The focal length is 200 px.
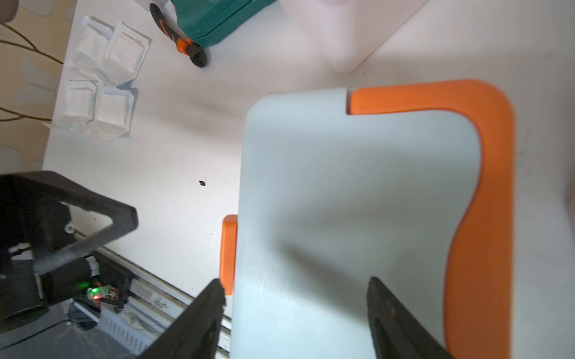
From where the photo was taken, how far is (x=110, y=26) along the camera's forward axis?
0.410 meters

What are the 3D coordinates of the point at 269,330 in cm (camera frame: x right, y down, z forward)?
(-1.4, 9.0, 12.5)

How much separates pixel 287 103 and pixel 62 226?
18.6 centimetres

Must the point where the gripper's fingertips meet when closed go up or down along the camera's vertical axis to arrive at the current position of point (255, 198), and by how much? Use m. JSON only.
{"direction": "up", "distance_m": 0.037}

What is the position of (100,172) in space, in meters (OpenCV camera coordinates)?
(-0.375, -0.006, 0.394)

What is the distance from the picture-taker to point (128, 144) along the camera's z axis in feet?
1.234

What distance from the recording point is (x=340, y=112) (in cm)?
11.6

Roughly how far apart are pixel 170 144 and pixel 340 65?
0.976 feet

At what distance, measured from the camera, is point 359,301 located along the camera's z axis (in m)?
0.110

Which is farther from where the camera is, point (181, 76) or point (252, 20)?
point (181, 76)

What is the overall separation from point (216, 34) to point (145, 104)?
185 mm

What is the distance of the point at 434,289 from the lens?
0.099 m

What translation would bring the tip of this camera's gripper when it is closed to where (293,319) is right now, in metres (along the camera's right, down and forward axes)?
(0.000, 0.030, 0.026)

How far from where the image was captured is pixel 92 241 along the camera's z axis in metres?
0.149

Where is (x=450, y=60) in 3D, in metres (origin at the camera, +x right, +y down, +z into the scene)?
(0.187, -0.128, 0.238)

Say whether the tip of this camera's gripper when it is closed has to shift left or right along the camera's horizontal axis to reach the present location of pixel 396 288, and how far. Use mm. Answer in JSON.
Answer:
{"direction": "right", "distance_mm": 53}

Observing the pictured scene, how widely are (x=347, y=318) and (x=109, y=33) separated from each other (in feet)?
1.966

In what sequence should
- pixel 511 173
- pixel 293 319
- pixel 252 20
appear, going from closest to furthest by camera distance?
1. pixel 511 173
2. pixel 293 319
3. pixel 252 20

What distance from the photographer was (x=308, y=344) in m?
0.118

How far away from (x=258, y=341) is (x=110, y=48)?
1.812 ft

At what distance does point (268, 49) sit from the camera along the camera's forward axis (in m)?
0.303

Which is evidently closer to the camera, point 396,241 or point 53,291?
point 396,241

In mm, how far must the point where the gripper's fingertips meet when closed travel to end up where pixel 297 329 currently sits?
43

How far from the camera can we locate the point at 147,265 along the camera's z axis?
35.1 cm

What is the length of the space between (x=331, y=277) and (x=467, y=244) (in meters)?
0.068

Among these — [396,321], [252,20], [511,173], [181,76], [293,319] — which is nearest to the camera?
[396,321]
